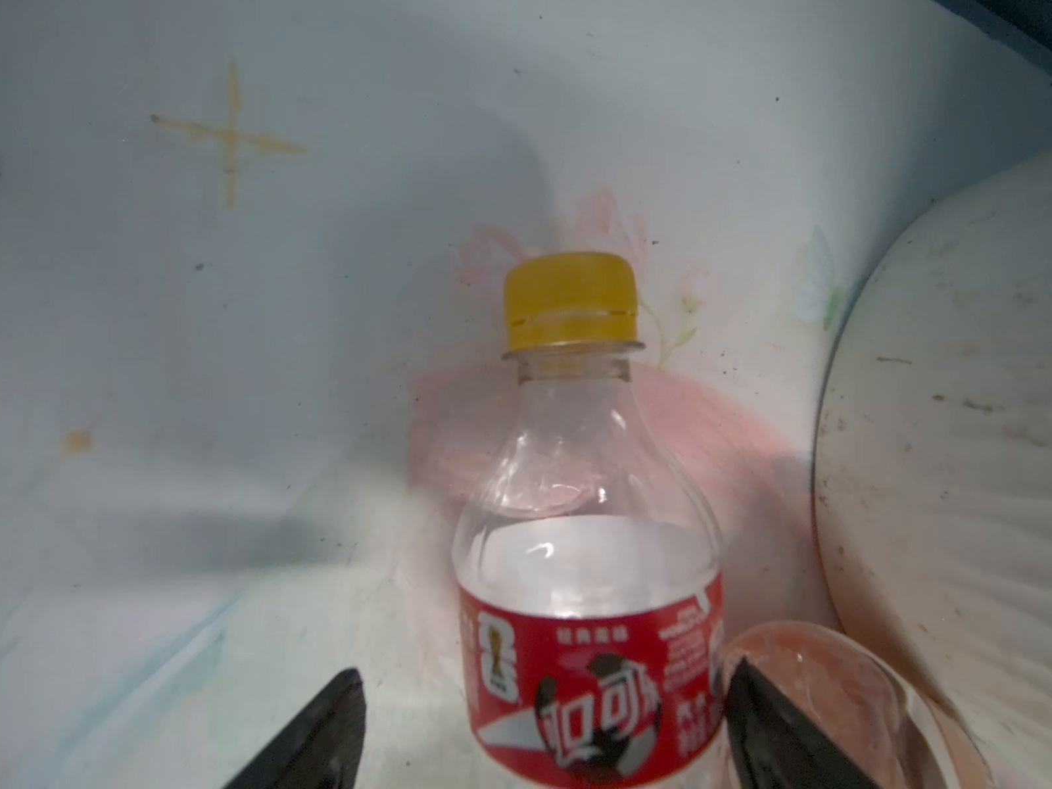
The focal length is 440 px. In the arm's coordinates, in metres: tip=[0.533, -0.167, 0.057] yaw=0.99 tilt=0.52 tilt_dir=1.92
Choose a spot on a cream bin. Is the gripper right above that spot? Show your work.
Cream bin: at (1022, 444)
Where the gripper would land: (538, 688)
Offset right in the picture ≈ 0.119 m
Offset up in the picture ≈ 0.046 m
Picture right, in the arm's axes = (cos(yaw), sin(yaw)) = (cos(0.99), sin(0.99)) = (0.549, 0.836)
Picture up, in the arm's axes = (-sin(yaw), cos(yaw)) = (-0.836, 0.549)
Move = offset right * picture right + offset up * picture up = 0.119 * (0.549, 0.836) + 0.046 * (-0.836, 0.549) = (0.027, 0.125) m
Target = tip + move = (0.533, -0.167) + (0.027, 0.125) = (0.560, -0.042) m
Distance to move = sqrt(0.027^2 + 0.125^2) = 0.128 m
Lined up (within 0.02 m)? 0.128 >= 0.02, so no
